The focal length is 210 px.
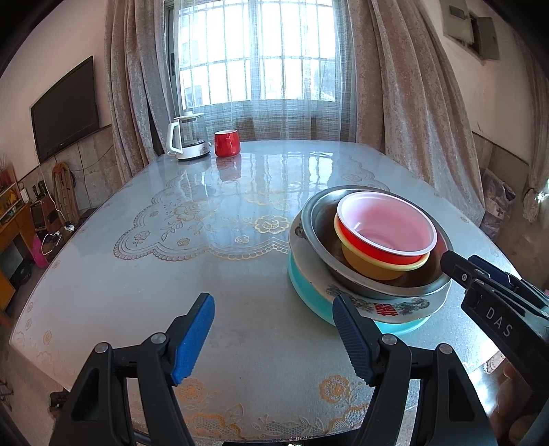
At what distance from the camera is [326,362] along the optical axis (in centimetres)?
16.4

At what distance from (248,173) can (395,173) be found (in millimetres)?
444

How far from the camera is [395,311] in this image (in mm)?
151

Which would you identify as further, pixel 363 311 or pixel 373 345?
pixel 363 311

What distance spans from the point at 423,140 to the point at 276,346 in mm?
1130

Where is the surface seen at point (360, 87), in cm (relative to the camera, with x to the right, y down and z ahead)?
(45.0, -78.0, 80.4)

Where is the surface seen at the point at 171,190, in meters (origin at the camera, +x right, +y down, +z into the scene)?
(-0.257, -0.126, 0.482)

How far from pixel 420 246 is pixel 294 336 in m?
0.163

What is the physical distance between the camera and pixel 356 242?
0.595 feet

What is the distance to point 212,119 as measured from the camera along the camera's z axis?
1.017 meters

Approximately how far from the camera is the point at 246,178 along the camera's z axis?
19.95 inches

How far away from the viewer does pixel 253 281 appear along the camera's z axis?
24.6 centimetres

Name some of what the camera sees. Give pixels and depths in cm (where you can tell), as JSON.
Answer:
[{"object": "white kettle", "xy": [186, 141], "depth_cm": 65.4}, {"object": "steel bowl", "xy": [318, 219], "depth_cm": 22.4}, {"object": "teal plate", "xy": [305, 288]}, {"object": "yellow bowl", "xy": [374, 267], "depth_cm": 17.9}, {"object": "red bowl", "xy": [388, 237], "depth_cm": 24.4}, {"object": "glossy table", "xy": [172, 257], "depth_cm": 28.2}]

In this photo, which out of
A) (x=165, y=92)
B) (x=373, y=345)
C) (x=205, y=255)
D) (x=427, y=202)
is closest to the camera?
(x=373, y=345)

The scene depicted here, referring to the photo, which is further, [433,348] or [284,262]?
[284,262]

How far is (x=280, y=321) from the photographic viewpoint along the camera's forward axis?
0.202 meters

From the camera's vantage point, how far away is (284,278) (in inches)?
9.79

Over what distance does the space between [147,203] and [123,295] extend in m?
0.283
